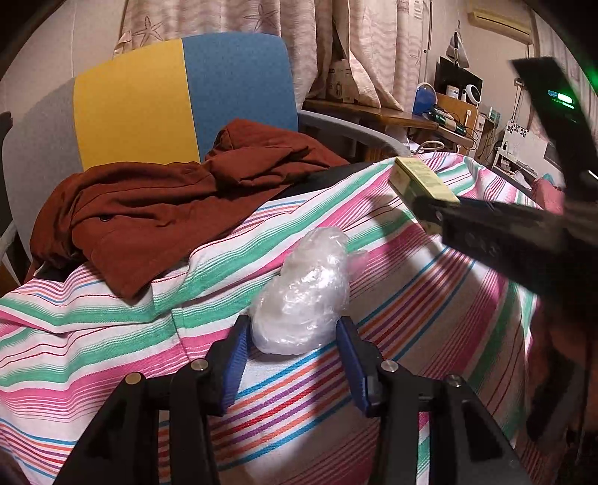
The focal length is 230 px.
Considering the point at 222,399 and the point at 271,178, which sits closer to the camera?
the point at 222,399

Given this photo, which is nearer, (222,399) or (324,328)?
(222,399)

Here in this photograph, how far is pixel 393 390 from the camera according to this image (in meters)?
0.059

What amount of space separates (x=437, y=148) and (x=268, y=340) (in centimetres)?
107.4

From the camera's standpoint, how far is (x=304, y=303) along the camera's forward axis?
0.095 meters

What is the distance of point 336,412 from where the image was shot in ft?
0.285

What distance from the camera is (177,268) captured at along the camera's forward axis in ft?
0.419

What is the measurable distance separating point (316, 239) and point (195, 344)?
8.3 cm

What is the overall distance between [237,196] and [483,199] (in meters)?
0.349

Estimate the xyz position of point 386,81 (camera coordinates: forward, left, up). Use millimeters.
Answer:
(899, -511, 990)

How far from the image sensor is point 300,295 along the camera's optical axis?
96mm

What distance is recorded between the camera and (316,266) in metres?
0.102

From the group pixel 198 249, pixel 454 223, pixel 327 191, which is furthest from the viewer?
pixel 327 191

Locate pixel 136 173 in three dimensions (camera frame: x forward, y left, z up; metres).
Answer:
(0.149, 0.132, 0.073)

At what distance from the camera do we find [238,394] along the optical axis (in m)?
0.092

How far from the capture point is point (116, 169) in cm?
13.5

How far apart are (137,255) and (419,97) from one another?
191.6 cm

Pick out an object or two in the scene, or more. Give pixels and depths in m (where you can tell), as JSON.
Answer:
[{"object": "rust-brown garment", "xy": [168, 209], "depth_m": 0.156}, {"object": "crumpled clear plastic bag", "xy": [303, 295]}]
